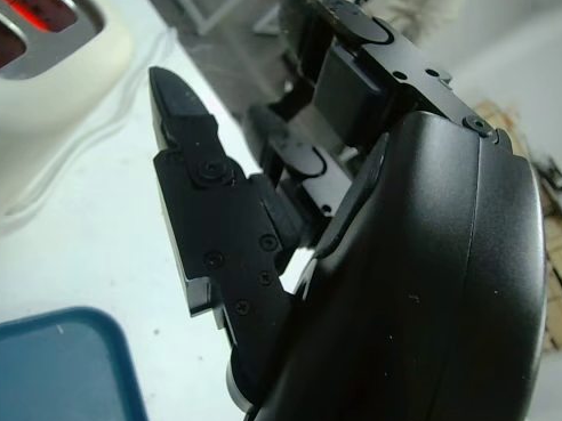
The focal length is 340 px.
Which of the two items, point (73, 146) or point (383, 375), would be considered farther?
point (73, 146)

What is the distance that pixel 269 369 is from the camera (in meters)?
0.07

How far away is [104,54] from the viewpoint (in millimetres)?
160

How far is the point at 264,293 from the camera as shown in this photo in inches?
2.83

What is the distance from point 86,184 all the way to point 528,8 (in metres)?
3.68

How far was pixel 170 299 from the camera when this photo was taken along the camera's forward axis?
1.078ft

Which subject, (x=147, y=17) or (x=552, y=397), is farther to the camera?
(x=552, y=397)

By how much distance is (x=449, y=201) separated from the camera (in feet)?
0.20

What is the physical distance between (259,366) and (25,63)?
0.462 ft

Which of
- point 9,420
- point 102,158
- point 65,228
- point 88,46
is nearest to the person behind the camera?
point 88,46

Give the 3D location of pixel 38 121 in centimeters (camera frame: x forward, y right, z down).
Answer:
(12.2, -8.4, -3.1)

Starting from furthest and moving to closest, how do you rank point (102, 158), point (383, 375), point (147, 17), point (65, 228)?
point (147, 17)
point (102, 158)
point (65, 228)
point (383, 375)

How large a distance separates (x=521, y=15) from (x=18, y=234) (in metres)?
3.71

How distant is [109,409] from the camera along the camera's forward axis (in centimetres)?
24.8

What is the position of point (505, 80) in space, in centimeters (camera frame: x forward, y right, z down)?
(274.8, 189.9, -110.1)

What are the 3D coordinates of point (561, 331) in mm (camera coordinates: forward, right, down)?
(2488, 2105, 912)

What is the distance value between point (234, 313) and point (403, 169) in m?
0.04

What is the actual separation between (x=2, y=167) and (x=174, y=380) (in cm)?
22.9

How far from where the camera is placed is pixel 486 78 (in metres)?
2.81

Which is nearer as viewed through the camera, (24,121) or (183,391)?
(24,121)

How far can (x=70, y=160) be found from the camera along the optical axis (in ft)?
1.01

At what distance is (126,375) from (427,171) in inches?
10.75

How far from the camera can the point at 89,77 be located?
0.15 meters
